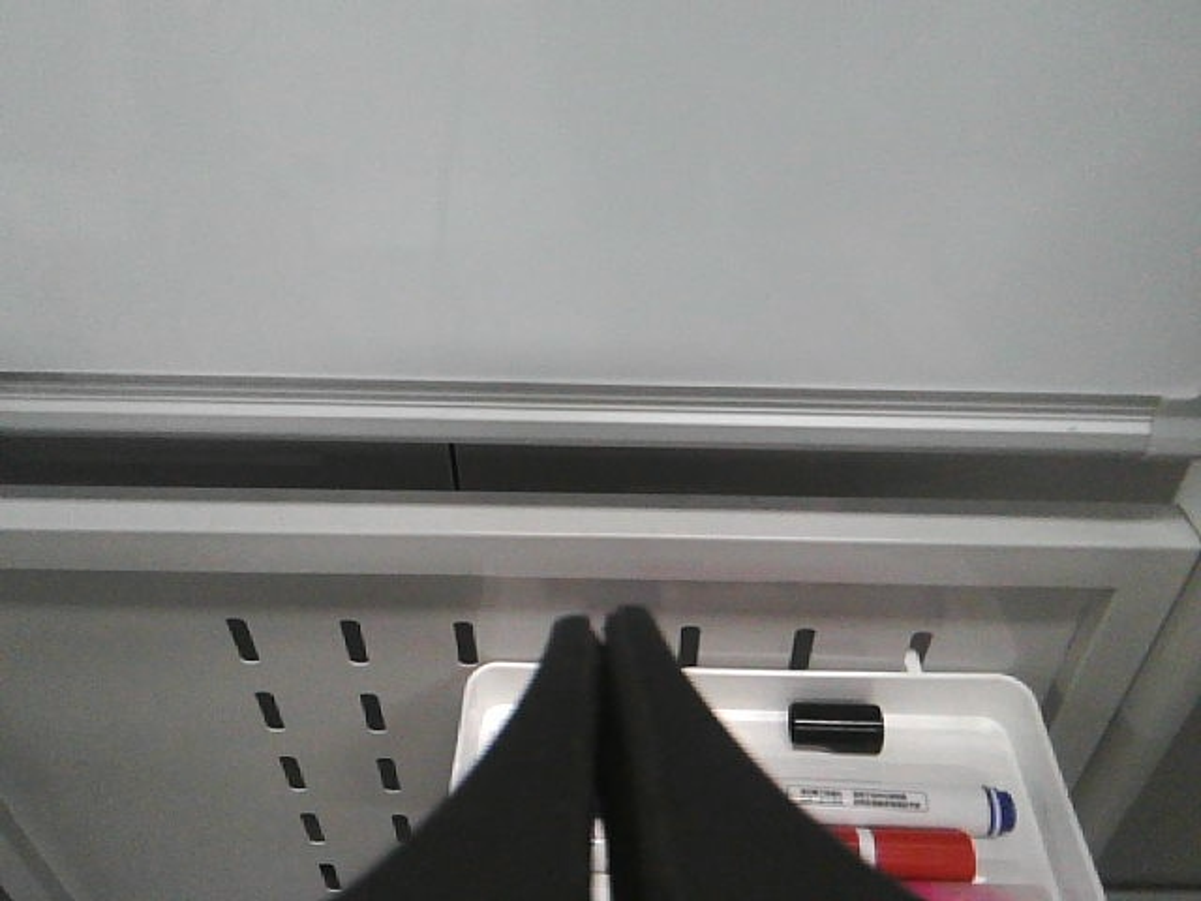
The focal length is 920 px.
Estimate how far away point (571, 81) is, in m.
0.203
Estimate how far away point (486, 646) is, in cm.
33.7
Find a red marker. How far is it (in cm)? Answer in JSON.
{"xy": [920, 855], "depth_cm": 29.0}
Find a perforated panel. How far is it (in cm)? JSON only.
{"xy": [190, 678], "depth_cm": 34.8}
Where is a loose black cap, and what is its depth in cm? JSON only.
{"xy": [839, 725], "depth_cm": 32.3}
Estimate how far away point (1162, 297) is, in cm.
23.4
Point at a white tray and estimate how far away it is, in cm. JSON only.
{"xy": [1042, 753], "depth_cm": 31.2}
